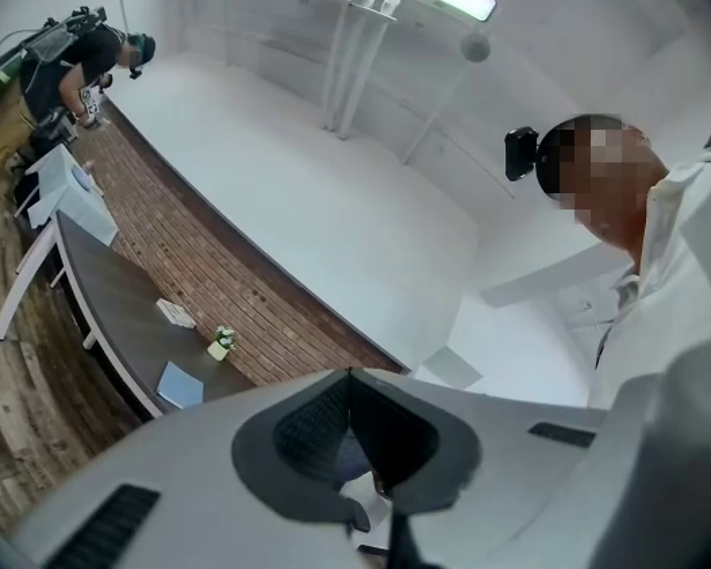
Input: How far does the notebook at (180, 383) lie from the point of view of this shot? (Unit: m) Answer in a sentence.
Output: Measured from the camera, the notebook at (180, 383) is 0.50 metres away.
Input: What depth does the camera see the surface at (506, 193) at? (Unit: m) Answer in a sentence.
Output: The camera sees the surface at (506, 193) at a depth of 1.61 metres.
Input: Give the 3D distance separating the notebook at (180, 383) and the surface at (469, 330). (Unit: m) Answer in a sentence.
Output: The distance from the notebook at (180, 383) to the surface at (469, 330) is 1.53 metres.
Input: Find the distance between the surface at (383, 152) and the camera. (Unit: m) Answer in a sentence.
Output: In this image, the depth of the surface at (383, 152) is roughly 1.87 metres.
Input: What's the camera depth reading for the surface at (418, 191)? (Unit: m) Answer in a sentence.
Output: Along the camera's viewing axis, the surface at (418, 191) is 1.83 metres out.
